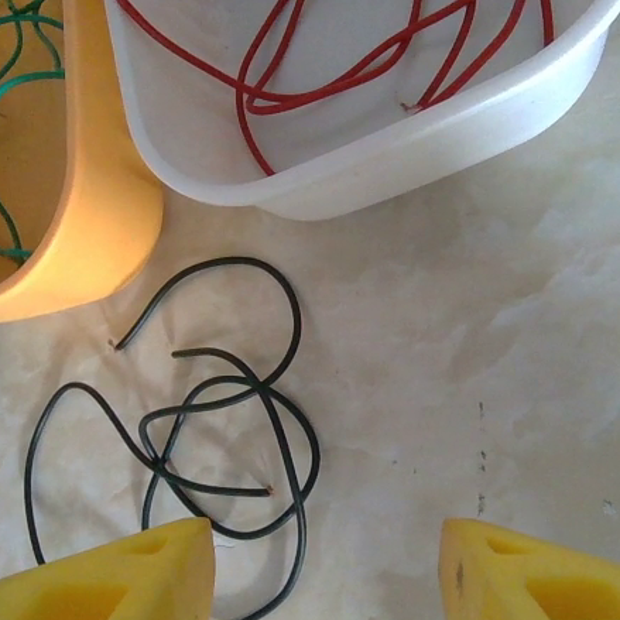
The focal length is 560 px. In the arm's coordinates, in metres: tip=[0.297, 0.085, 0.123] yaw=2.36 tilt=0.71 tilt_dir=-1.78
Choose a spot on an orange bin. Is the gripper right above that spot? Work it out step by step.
Orange bin: at (76, 164)
Spot straight below the gripper: (460, 474)
Error right in the image ≈ -0.115 m
Error up in the image ≈ 0.107 m
Image right, in the arm's axes = (cos(yaw), sin(yaw)) = (cos(2.36), sin(2.36)) = (-0.710, 0.704)
Image up, in the arm's axes = (-sin(yaw), cos(yaw)) = (-0.704, -0.710)
Move = error right × image right + error up × image up = -0.115 × (-0.710, 0.704) + 0.107 × (-0.704, -0.710) = (0.006, -0.157) m
Goal = tip + move = (0.297, 0.085) + (0.006, -0.157) = (0.303, -0.072) m
Length of the move = √(0.006² + (-0.157)²) = 0.157 m
Lined up (within 0.02 m)? 0.157 ≥ 0.02, so no
